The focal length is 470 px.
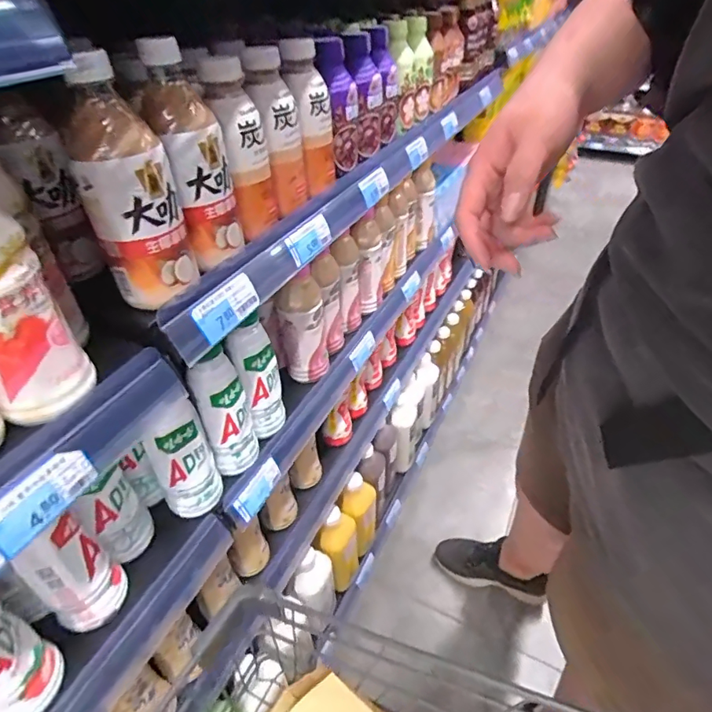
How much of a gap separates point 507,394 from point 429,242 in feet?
2.925

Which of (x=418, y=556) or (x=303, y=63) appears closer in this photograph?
(x=303, y=63)

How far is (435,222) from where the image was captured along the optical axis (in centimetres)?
104.6

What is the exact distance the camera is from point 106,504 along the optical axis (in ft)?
1.518

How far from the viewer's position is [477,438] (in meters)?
1.615

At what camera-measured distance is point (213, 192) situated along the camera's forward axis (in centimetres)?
41.7

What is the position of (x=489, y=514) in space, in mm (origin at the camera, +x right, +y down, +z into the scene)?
(399, 474, 1415)

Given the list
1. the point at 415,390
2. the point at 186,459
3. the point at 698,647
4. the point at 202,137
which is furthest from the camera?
the point at 415,390

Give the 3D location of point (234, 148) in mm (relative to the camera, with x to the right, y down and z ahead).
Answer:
(-114, -195, 444)

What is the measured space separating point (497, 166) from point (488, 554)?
1.052 m

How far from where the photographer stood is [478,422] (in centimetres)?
168.5

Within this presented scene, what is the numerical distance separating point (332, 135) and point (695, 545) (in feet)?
1.750

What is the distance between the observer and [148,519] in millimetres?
532

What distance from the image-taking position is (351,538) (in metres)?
0.990

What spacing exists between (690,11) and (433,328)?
3.235ft

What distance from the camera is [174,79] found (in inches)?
14.56

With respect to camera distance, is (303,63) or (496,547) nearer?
(303,63)

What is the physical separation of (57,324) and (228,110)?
0.246 m

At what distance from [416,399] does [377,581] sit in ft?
1.589

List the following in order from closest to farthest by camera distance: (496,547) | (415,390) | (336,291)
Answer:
(336,291) → (496,547) → (415,390)

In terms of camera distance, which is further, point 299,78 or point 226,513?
point 226,513

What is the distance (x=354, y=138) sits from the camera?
0.619 meters

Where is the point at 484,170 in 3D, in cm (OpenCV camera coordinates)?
(10.0, -14.4, 36.7)
